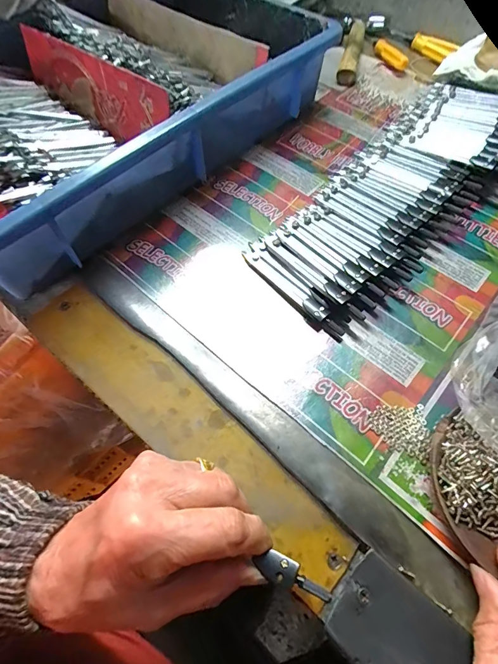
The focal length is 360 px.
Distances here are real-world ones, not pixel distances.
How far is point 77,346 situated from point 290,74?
32.5cm

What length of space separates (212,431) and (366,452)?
0.105 metres

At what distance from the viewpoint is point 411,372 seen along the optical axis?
26.8 cm

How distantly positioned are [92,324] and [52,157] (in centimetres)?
17.0

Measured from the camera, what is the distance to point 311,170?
377mm

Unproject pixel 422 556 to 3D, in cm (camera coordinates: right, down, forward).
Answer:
(10.3, 13.3, 21.0)

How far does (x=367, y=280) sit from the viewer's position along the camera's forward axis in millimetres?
285

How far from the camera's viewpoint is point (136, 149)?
0.275 metres

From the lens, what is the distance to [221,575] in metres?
0.174

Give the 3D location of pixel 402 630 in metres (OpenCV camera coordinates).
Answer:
(0.082, 0.159, 0.190)

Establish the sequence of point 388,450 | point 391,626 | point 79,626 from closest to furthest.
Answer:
point 79,626 < point 391,626 < point 388,450

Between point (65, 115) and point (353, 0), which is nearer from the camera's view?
point (65, 115)

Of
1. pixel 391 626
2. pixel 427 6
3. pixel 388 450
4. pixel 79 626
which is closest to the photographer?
pixel 79 626

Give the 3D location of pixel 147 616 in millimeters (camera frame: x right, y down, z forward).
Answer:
(-46, 129, 161)

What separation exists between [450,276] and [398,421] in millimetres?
145

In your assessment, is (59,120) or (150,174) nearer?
(150,174)

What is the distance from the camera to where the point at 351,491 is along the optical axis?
224 mm

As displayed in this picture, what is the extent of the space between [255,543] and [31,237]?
242mm

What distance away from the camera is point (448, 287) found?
0.303 m

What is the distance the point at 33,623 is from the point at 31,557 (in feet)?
0.091

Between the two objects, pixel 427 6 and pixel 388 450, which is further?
pixel 427 6

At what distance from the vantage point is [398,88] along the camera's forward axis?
44.6 centimetres

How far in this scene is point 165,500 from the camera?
16.6cm
